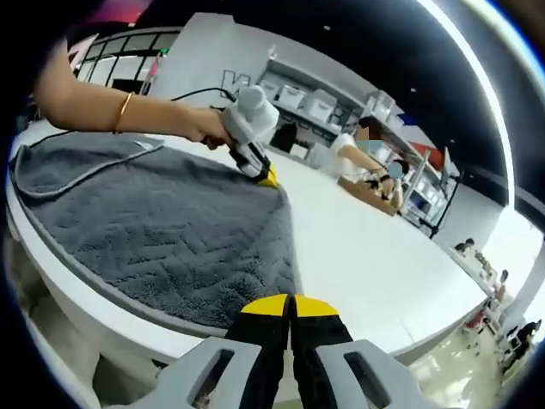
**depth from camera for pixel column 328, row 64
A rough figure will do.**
90 inches

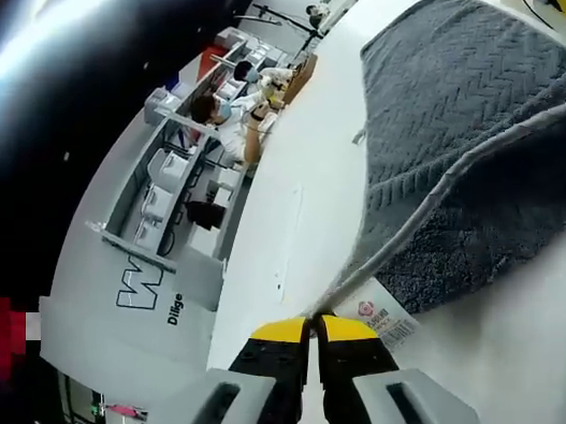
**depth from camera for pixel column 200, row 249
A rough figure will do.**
88 inches

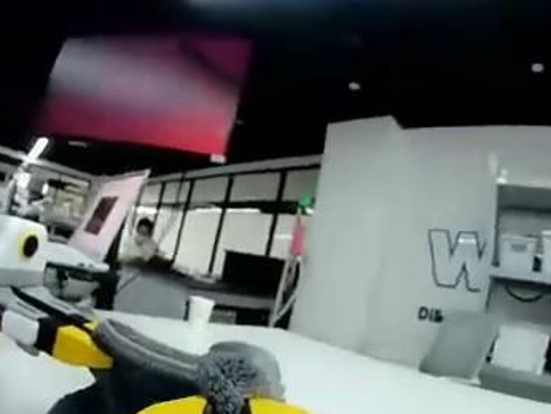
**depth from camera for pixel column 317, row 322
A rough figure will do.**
110 inches

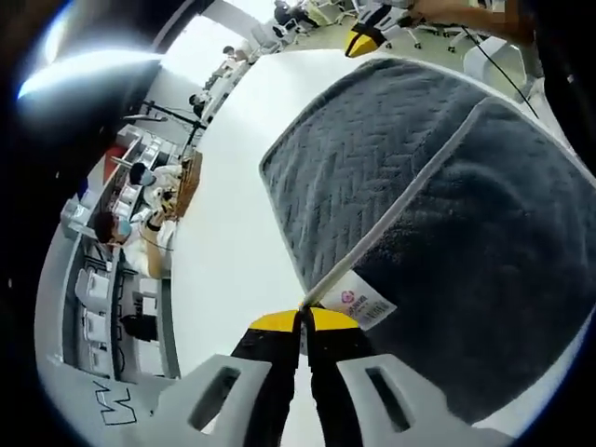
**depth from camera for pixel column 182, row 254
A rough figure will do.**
31 inches

